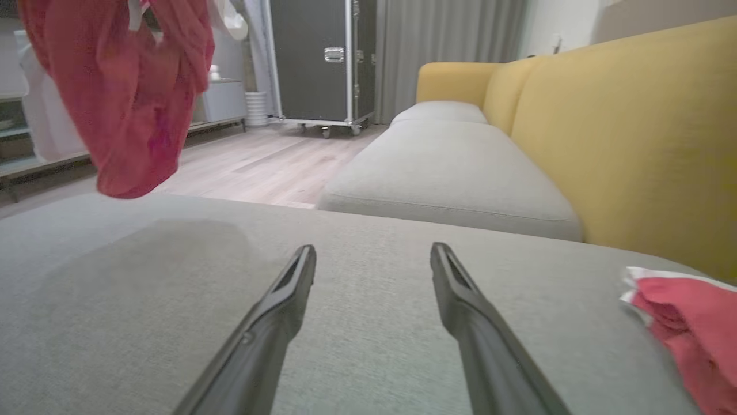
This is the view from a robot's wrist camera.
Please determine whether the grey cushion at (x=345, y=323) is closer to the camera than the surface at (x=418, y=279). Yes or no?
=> yes
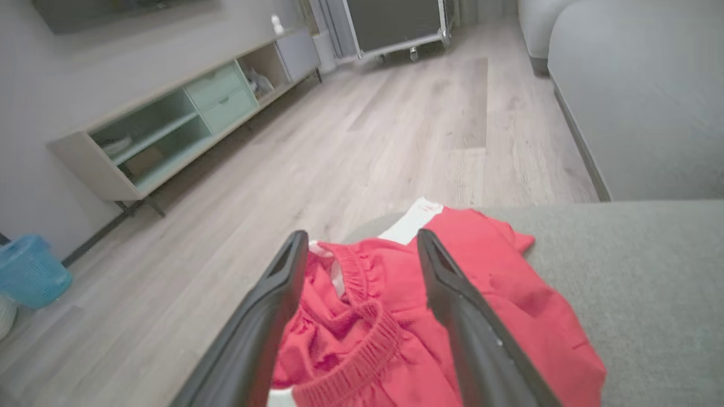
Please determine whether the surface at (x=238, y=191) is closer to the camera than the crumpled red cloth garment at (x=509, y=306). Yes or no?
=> no
